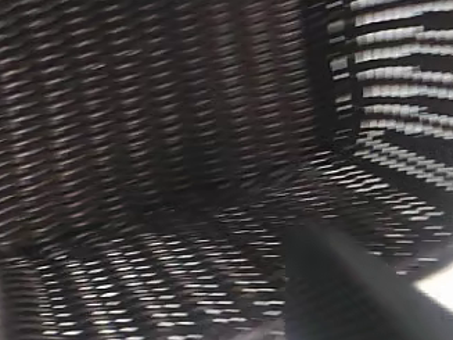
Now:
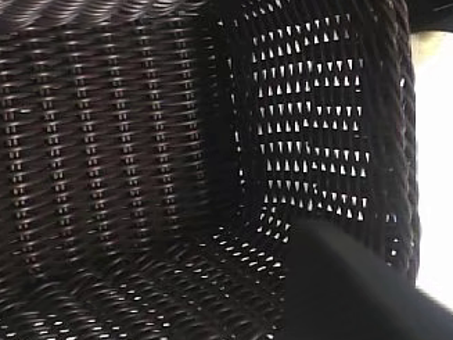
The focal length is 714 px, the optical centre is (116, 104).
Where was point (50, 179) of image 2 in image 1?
[160, 115]
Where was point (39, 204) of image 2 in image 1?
[150, 138]
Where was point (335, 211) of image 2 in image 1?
[442, 135]
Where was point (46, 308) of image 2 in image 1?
[162, 230]
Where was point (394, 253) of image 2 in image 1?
out of view
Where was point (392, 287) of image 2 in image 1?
on the gripper
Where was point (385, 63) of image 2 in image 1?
out of view
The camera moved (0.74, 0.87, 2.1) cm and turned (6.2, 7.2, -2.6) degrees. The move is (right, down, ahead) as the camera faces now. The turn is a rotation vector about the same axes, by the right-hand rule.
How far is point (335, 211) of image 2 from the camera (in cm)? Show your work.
Same point in image 1: (442, 135)
Lens distortion: small
Without the rotation = (442, 135) rotated by (-6.2, -7.2, 2.6) degrees = (339, 222)
Disparity in y = 222 - 211 = 11 px
Pixels from centre = 222 - 104 = 118 px
Depth = (focal length * move down - pixels from centre * move ahead) / disparity = (714 * 0.87 - 118 * 2.1) / 11 = (621.18 - 247.8) / 11 = 373.38 / 11 = 33.9 cm
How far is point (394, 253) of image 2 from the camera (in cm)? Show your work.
Same point in image 1: out of view, so can't triangulate
Depth by eye: about 32.6 cm
